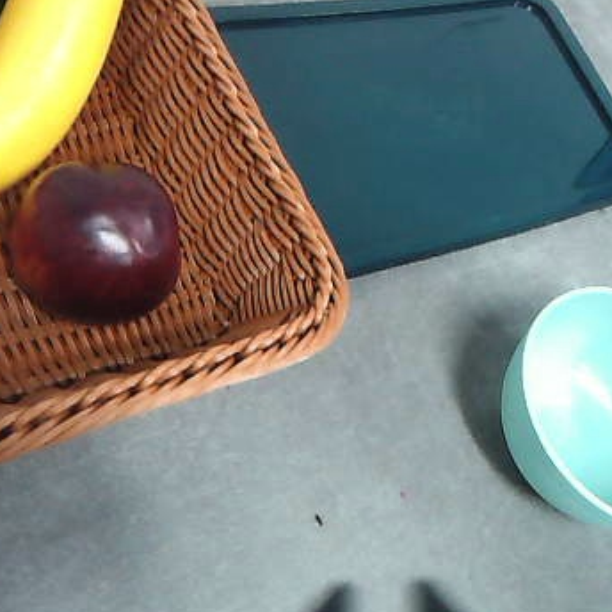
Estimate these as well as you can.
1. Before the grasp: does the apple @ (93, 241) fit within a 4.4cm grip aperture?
No.
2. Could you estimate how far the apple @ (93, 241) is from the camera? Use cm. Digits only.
28.3
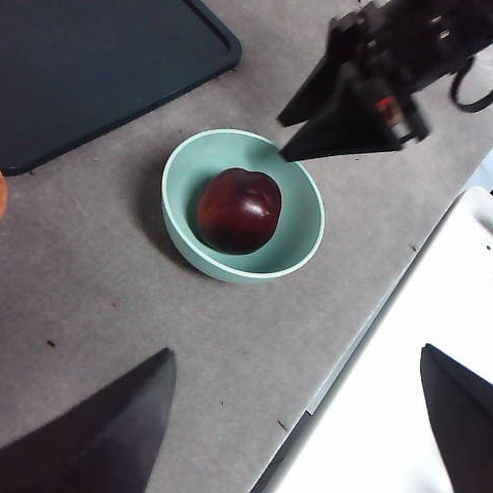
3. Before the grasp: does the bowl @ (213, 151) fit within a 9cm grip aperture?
No.
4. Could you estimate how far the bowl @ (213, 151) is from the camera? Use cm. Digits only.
36.0
